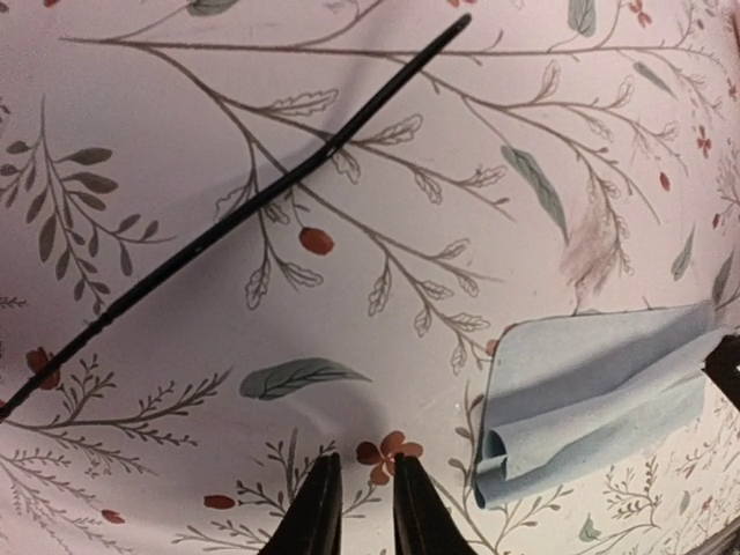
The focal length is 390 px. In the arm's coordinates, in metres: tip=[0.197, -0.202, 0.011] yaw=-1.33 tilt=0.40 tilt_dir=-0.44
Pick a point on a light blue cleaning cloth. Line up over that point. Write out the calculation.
Light blue cleaning cloth: at (586, 390)
Where the gripper would land: (361, 456)
Error right in the picture ~ 0.080 m
Error up in the picture ~ 0.007 m
Picture right, in the arm's axes = (cos(yaw), sin(yaw)) = (cos(-1.33), sin(-1.33)) = (0.238, -0.971)
Picture up, in the arm's axes = (-sin(yaw), cos(yaw)) = (0.971, 0.238)
Move = error right * picture right + error up * picture up = 0.080 * (0.238, -0.971) + 0.007 * (0.971, 0.238) = (0.026, -0.076) m
Target = tip + move = (0.197, -0.202) + (0.026, -0.076) = (0.223, -0.278) m
Length of the move = sqrt(0.026**2 + (-0.076)**2) = 0.080 m
Lined up to begin with (within 0.02 m)? 0.080 >= 0.02, so no
